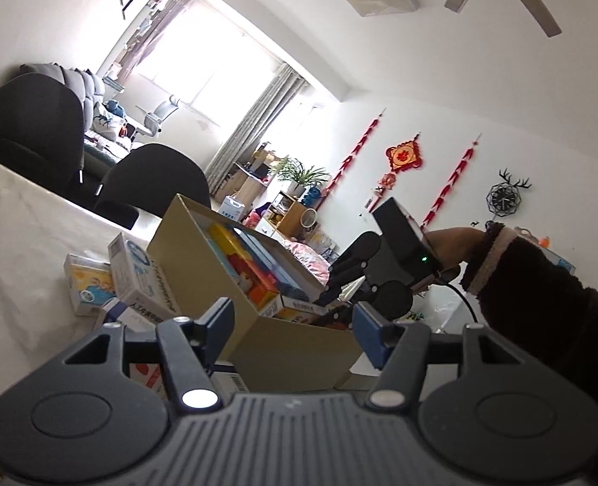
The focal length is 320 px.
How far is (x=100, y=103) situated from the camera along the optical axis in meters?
2.35

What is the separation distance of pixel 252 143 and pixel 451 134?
10.522ft

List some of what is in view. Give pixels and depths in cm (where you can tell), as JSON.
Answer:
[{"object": "red knot ornament", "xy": [404, 157], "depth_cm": 311.9}, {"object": "window", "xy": [214, 81]}, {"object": "ceiling fan", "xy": [529, 0]}, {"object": "potted plant", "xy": [302, 176], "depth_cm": 375.4}, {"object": "black antlered clock", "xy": [505, 197], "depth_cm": 219.5}]

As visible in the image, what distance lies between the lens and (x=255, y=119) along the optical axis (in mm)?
4751

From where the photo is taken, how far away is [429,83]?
2.77 m

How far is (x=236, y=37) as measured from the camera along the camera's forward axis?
4044 mm

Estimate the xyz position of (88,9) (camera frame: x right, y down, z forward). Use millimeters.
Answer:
(-1136, -1254, 1086)

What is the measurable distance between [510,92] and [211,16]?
4066 millimetres

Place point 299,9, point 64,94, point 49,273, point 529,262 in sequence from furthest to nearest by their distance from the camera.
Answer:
point 299,9
point 64,94
point 529,262
point 49,273

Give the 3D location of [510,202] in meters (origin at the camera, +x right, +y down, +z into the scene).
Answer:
(1.707, -0.310, 2.150)

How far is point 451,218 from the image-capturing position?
2532 mm

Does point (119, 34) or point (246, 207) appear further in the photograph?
point (246, 207)

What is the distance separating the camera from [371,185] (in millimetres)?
3301

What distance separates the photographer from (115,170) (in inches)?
35.57

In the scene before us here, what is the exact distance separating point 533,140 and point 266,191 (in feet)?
11.18

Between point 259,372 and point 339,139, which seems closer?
point 259,372

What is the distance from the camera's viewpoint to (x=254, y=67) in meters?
4.40

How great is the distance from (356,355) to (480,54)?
2.49 meters
